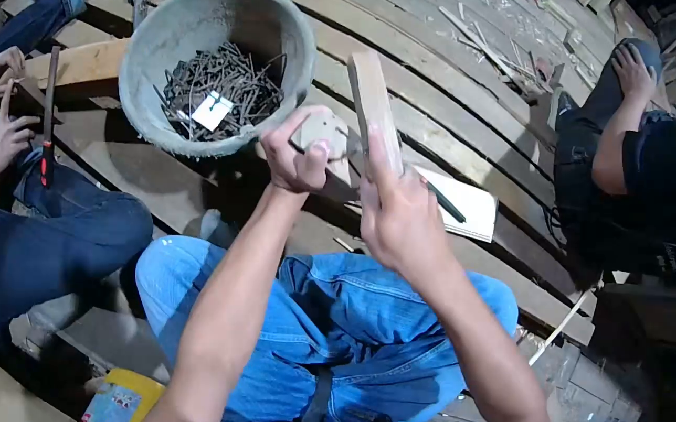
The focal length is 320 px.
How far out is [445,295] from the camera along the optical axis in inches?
11.22

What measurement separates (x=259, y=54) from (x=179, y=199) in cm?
31.2

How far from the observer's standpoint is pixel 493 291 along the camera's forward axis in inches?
17.07

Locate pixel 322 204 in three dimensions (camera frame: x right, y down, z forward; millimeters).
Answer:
(-32, -14, 660)

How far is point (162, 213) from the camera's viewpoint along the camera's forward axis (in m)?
0.557

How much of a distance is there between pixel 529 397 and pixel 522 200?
0.564m

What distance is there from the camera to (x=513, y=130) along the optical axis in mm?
712

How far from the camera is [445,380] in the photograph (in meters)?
0.431

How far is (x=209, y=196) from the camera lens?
2.233 ft

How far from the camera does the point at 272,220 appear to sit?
1.127 ft

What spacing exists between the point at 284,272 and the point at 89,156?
0.492 meters

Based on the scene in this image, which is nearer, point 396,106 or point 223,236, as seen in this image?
point 223,236

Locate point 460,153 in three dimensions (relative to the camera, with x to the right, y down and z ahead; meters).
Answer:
(0.271, -0.128, 0.674)

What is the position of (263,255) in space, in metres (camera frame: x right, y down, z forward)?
(-0.078, 0.047, 0.332)

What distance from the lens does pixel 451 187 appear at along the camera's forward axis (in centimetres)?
63.1

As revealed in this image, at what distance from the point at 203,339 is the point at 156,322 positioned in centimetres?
13.1

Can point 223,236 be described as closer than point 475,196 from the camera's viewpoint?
Yes

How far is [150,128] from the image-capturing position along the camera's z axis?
1.197 ft

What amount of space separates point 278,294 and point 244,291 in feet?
0.470

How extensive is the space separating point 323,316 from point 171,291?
0.874ft
